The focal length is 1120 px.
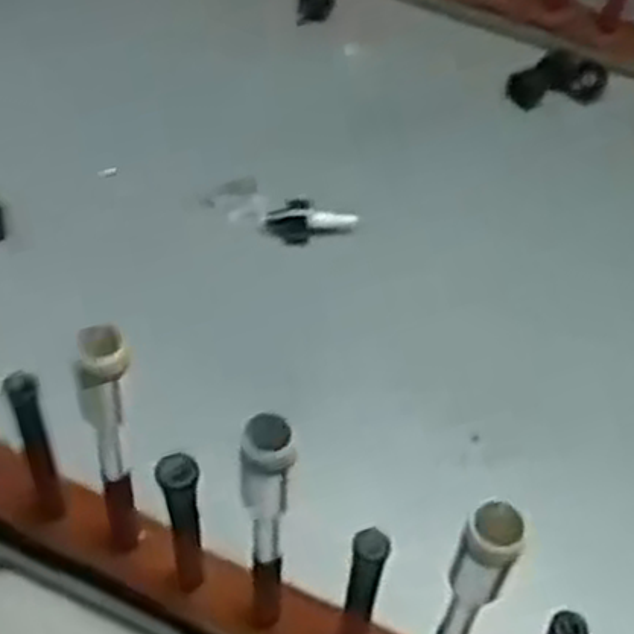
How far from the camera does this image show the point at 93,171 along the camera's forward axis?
99.8cm

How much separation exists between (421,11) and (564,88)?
0.502ft

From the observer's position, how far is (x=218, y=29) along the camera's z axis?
41.27 inches

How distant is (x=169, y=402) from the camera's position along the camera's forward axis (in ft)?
3.23

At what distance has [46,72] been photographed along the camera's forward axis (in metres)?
1.04

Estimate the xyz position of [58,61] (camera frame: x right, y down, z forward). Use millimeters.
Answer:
(-239, -236, 1041)

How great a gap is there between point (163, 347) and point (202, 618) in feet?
1.18

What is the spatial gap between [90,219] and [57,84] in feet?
0.46

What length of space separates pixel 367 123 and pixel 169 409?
307mm

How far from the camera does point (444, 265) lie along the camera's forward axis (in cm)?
95.0

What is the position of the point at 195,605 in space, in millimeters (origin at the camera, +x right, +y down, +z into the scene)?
(-74, 175, 671)

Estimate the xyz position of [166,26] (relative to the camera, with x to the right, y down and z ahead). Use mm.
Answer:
(-140, -270, 1054)

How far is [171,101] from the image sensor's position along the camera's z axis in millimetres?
1015

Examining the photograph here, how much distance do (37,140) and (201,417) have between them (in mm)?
288

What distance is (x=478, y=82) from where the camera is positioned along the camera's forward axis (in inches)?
39.91

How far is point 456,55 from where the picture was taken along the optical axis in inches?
40.52

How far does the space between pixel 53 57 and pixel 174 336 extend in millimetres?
291

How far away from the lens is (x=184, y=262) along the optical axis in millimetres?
985
